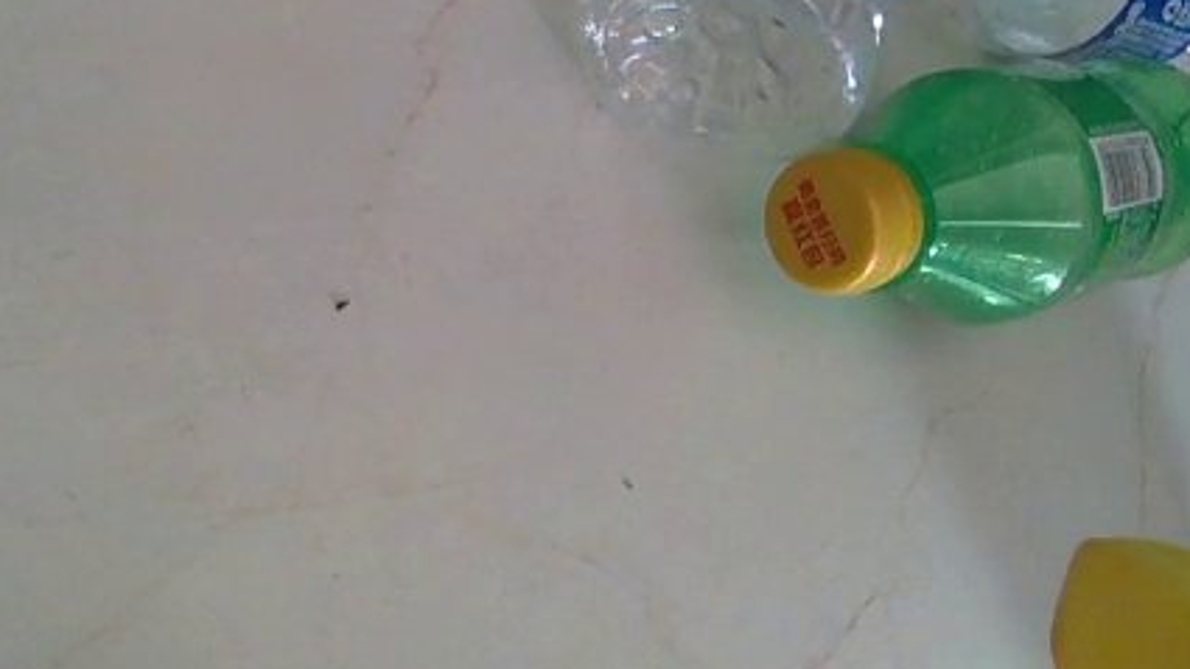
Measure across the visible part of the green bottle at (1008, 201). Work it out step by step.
Physical size: about 5.4 cm
Edges: (1001, 74), (1015, 314)
Apparent size = sqrt((1015 - 1001)^2 + (314 - 74)^2) = 240 px
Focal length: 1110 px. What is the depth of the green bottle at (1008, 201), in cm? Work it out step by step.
Depth = focal length * physical size / apparent size = 1110 * 5.4 / 240 = 25.0 cm
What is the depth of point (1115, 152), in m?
0.248
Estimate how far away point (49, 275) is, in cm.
16.8
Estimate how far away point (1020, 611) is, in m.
0.282
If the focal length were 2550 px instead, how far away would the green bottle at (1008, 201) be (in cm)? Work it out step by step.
Depth = focal length * physical size / apparent size = 2550 * 5.4 / 240 = 57.4 cm
